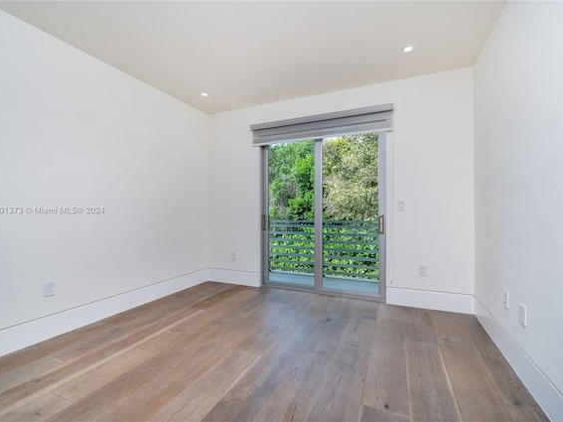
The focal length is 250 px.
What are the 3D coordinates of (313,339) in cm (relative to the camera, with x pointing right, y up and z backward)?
(27, -104, -200)

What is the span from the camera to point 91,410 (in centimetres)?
133

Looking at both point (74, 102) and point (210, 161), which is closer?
point (74, 102)

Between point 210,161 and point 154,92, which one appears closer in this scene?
point 154,92

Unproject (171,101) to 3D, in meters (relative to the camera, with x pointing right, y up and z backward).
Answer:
(-1.39, 1.40, -3.24)

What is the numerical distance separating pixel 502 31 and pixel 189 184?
3.54 m

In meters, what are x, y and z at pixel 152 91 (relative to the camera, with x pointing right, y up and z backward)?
(-1.51, 1.40, -3.00)

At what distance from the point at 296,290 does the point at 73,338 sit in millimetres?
2214

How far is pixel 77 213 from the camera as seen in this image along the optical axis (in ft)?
7.67

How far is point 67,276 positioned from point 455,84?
162 inches

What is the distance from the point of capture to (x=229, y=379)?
1.53 m

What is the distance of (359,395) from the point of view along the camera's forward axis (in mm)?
1353

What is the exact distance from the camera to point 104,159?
2547 mm

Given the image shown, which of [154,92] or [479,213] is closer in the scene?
[479,213]

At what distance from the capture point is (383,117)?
272cm

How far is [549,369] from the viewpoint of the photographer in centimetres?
117

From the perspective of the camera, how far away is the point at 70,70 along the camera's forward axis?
228 centimetres

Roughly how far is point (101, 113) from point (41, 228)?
1.18m

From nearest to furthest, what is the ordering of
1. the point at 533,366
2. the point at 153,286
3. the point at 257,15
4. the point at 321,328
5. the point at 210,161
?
the point at 533,366
the point at 257,15
the point at 321,328
the point at 153,286
the point at 210,161

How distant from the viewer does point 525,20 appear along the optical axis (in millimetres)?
1409

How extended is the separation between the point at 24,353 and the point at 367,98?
3.83 metres

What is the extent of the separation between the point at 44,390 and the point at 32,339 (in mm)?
770

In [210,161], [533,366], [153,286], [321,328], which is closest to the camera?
[533,366]
